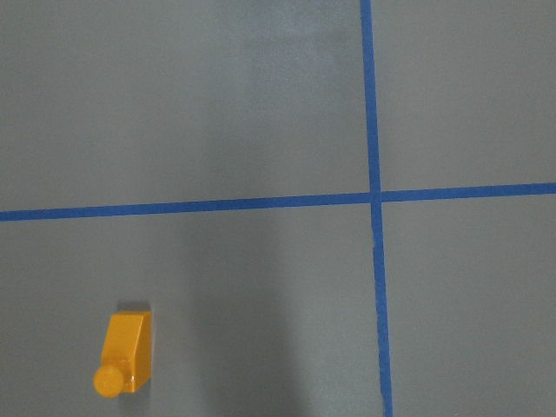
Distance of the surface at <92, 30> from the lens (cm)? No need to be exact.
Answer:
40 cm
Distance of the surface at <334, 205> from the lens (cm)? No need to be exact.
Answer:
38 cm
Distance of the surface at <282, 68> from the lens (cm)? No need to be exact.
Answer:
38 cm
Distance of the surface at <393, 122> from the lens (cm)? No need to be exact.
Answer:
37 cm
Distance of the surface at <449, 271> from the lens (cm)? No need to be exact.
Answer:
37 cm
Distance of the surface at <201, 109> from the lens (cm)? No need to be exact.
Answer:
39 cm
